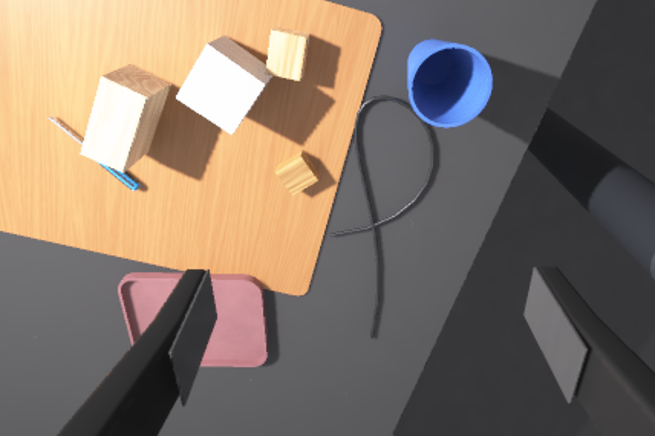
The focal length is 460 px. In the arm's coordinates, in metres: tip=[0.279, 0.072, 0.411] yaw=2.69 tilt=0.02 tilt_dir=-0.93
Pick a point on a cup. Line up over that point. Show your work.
Cup: pixel (447, 83)
Going straight down, the gripper lands at: (360, 80)
Error right in the image: about 0.085 m
Error up in the image: about 0.000 m
Image right, in the arm's axes = (cos(yaw), sin(yaw)) = (cos(2.69), sin(2.69)) = (-0.900, 0.436)
Image up, in the arm's axes = (-sin(yaw), cos(yaw)) = (-0.436, -0.900)
Move = error right * image right + error up * image up = 0.085 * (-0.900, 0.436) + 0.000 * (-0.436, -0.900) = (-0.077, 0.037) m
New position = tip + move = (0.279, 0.072) + (-0.077, 0.037) = (0.202, 0.109) m
Length of the move = sqrt((-0.077)^2 + 0.037^2) = 0.085 m
Lined up before the move (within 0.02 m)? 0.085 >= 0.02, so no
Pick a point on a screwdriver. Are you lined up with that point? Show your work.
Screwdriver: pixel (118, 176)
Going straight down, the gripper lands at: (360, 80)
Error right in the image: about -0.266 m
Error up in the image: about -0.100 m
Image right, in the arm's axes = (cos(yaw), sin(yaw)) = (cos(2.69), sin(2.69)) = (-0.900, 0.436)
Image up, in the arm's axes = (-sin(yaw), cos(yaw)) = (-0.436, -0.900)
Move = error right * image right + error up * image up = -0.266 * (-0.900, 0.436) + (-0.100) * (-0.436, -0.900) = (0.283, -0.026) m
New position = tip + move = (0.279, 0.072) + (0.283, -0.026) = (0.562, 0.046) m
Length of the move = sqrt(0.283^2 + (-0.026)^2) = 0.284 m
Lined up (within 0.02 m)? 0.284 >= 0.02, so no
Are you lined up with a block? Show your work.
Block: pixel (286, 54)
Going straight down, the gripper lands at: (360, 80)
Error right in the image: about -0.069 m
Error up in the image: about 0.032 m
Image right, in the arm's axes = (cos(yaw), sin(yaw)) = (cos(2.69), sin(2.69)) = (-0.900, 0.436)
Image up, in the arm's axes = (-sin(yaw), cos(yaw)) = (-0.436, -0.900)
Move = error right * image right + error up * image up = -0.069 * (-0.900, 0.436) + 0.032 * (-0.436, -0.900) = (0.048, -0.059) m
New position = tip + move = (0.279, 0.072) + (0.048, -0.059) = (0.327, 0.013) m
Length of the move = sqrt(0.048^2 + (-0.059)^2) = 0.076 m
Lined up (within 0.02 m)? 0.076 >= 0.02, so no
